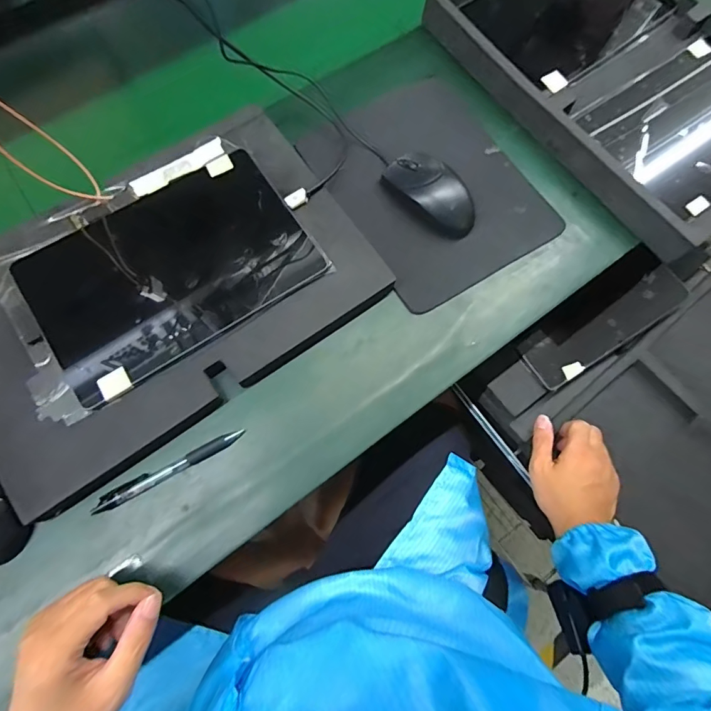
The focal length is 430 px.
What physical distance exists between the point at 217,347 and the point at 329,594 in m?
0.288

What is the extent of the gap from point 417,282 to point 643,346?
358 millimetres

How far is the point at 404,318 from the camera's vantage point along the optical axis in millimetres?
442

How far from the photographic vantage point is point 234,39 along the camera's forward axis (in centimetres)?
57.4

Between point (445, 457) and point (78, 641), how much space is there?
1.413ft

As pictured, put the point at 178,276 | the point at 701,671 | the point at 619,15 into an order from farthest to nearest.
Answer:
the point at 619,15, the point at 178,276, the point at 701,671

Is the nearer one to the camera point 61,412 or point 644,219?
point 61,412

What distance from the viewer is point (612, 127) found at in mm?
487

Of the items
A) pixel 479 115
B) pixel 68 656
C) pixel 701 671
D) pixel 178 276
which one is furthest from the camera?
pixel 178 276

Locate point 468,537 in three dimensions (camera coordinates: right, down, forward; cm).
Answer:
(14.2, 22.9, 54.2)

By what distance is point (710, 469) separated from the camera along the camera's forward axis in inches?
22.81

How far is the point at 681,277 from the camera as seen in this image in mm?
618

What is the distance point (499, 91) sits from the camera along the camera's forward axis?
505mm

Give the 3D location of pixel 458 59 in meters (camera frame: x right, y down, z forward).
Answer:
(0.124, -0.358, 0.521)

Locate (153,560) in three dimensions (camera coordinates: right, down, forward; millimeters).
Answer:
(-171, 174, 365)

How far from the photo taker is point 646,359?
585 mm

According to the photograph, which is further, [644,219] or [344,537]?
[344,537]

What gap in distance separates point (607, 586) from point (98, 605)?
0.451m

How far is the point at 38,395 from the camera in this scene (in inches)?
14.79

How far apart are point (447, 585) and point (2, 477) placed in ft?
1.391

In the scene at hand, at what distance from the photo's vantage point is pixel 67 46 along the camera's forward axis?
1.935 ft

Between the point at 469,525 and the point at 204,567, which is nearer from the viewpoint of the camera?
the point at 204,567

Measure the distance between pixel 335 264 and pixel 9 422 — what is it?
12.77 inches
